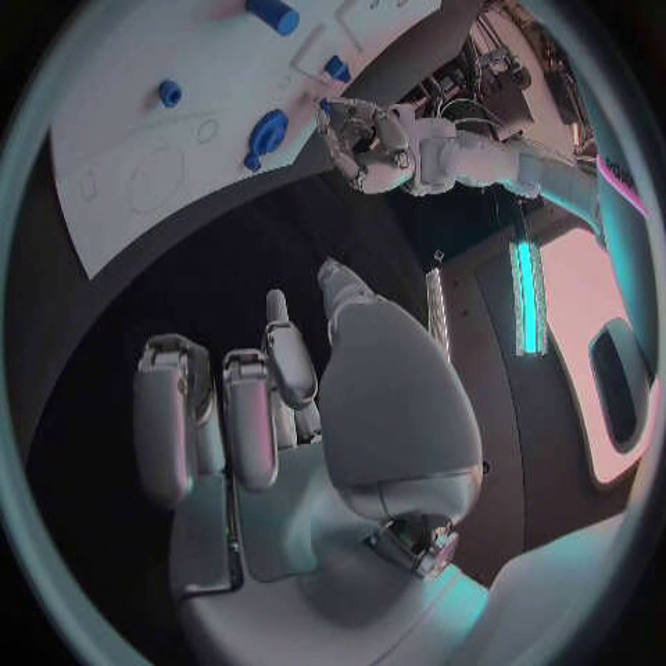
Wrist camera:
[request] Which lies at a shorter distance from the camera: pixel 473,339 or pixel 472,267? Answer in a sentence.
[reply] That would be pixel 473,339.
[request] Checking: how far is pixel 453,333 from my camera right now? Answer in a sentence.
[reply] That's 2.10 m.
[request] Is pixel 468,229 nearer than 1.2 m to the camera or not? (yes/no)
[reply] no
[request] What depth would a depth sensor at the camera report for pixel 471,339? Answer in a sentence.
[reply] I'd estimate 1.85 m.
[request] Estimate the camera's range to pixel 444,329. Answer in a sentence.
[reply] I'd say 2.24 m.
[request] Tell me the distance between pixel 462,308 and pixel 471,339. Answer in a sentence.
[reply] It comes to 0.44 m.
